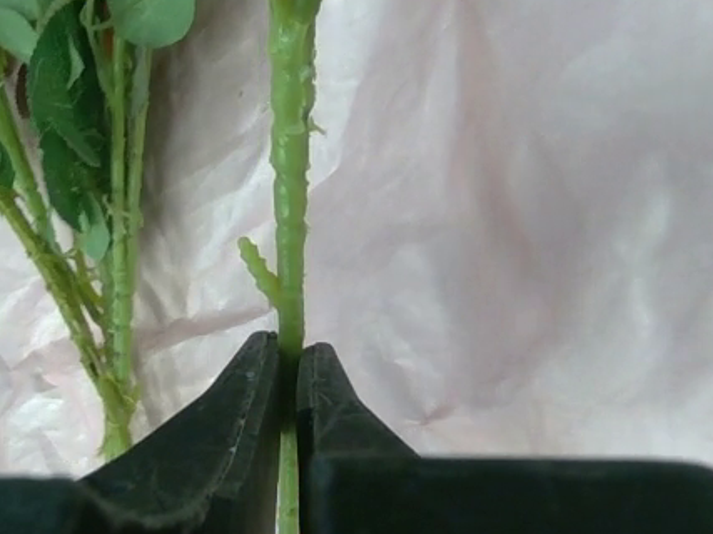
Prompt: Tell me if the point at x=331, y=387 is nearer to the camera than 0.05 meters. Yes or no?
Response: No.

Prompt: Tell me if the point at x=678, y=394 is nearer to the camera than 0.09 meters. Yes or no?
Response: No.

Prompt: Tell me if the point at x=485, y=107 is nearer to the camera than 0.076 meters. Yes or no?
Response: No.

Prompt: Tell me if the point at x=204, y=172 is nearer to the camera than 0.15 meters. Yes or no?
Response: No.

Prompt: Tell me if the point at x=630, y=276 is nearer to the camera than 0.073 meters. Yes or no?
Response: No.

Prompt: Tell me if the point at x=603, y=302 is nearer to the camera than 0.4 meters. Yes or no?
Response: Yes.

